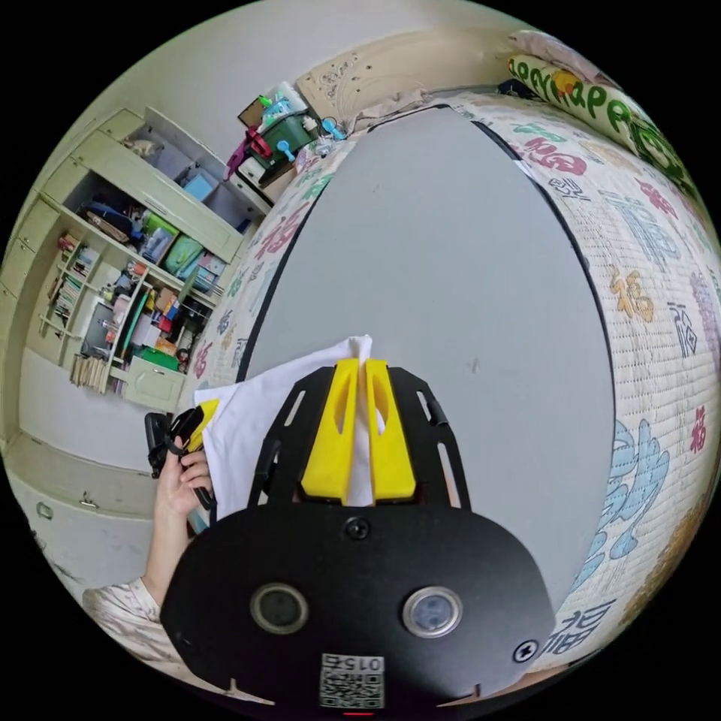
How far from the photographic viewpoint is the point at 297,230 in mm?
595

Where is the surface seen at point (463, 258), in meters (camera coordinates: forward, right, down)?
(0.253, 0.141, -0.151)

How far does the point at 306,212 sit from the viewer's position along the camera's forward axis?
2.147ft

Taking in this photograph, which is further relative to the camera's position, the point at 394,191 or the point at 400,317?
the point at 394,191

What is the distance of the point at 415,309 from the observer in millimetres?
269

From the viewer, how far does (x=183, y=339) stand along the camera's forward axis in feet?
8.31

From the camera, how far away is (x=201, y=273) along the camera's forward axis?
226.7 centimetres

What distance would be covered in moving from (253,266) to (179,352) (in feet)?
9.50

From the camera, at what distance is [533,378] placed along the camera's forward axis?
17.3 cm

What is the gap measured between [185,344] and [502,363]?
3.72 metres

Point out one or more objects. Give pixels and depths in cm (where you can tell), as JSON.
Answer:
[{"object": "grey mat", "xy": [449, 262], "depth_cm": 26.3}, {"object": "white short sleeve", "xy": [248, 429]}]

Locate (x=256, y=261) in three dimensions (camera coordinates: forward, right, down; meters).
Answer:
(0.728, -0.421, -0.422)

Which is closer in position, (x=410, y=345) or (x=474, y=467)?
(x=474, y=467)

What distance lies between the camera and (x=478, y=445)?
0.18 meters

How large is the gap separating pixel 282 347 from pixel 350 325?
157 mm

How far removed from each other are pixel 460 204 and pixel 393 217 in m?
0.13

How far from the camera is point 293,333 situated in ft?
1.29

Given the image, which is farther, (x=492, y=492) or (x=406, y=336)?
(x=406, y=336)
